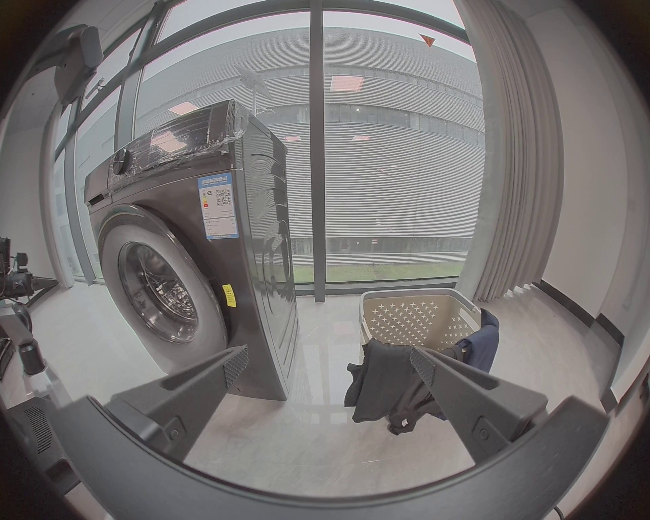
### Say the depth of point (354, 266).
118.2 cm

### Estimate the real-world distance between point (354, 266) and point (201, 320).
98.0 cm

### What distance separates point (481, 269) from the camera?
87.7 cm

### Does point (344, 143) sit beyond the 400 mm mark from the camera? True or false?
True

